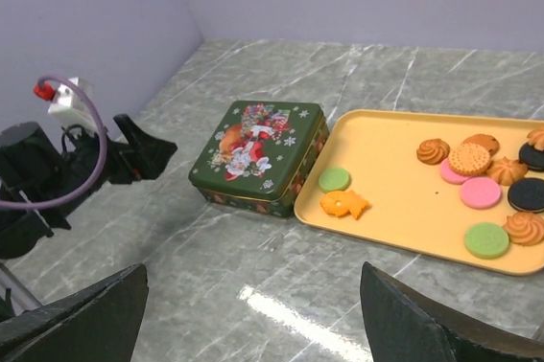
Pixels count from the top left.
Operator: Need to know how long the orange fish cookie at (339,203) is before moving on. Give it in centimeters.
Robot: Measured along its longest side, the orange fish cookie at (339,203) is about 6.3 cm.
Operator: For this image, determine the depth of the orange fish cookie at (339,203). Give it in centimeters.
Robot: Relative to the camera, the orange fish cookie at (339,203) sits at a depth of 51.4 cm.
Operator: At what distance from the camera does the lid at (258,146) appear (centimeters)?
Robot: The estimated depth of the lid at (258,146) from the camera is 55.9 cm.
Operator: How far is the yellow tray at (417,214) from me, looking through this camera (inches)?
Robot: From where the picture was taken, the yellow tray at (417,214) is about 18.7 in away.
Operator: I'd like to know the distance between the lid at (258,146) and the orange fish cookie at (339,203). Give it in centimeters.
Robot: The lid at (258,146) and the orange fish cookie at (339,203) sit about 14.8 cm from each other.
